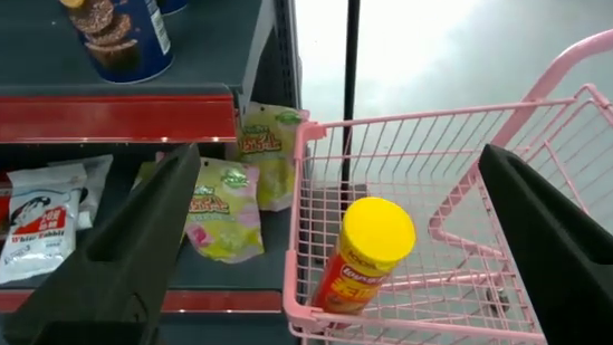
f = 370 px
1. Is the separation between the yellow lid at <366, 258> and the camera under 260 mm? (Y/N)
N
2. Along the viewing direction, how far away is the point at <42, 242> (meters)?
about 0.676 m
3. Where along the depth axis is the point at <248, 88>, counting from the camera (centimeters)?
about 33.8 cm
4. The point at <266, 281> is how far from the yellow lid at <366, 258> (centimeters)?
about 34.8 cm
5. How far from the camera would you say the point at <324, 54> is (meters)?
about 2.013 m
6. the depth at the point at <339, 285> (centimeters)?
about 39.2 cm
